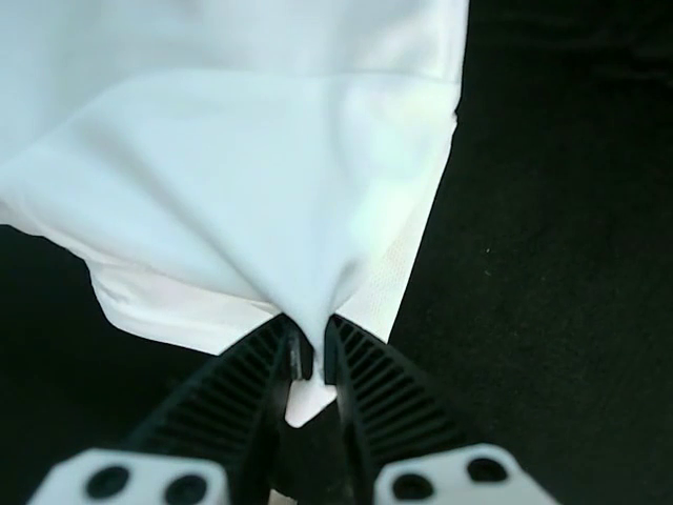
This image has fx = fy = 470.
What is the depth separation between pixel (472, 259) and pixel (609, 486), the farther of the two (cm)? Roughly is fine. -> Compared with pixel (472, 259), pixel (609, 486) is farther from the lens by 4 centimetres.
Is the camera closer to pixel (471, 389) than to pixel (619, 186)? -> no
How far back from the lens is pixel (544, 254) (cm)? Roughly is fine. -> The depth of pixel (544, 254) is 18 centimetres.
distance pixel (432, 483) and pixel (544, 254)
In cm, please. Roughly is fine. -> A string stretched from pixel (432, 483) to pixel (544, 254) would measure 13 centimetres.
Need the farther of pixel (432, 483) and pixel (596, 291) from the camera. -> When pixel (432, 483) and pixel (596, 291) are compared by camera distance, the farther is pixel (596, 291).
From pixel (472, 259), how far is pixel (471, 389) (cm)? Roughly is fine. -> The straight-line distance between pixel (472, 259) and pixel (471, 389) is 6 centimetres.
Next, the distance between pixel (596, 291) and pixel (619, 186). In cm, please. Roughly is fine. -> In the real scene, pixel (596, 291) and pixel (619, 186) are separated by 4 centimetres, point to point.
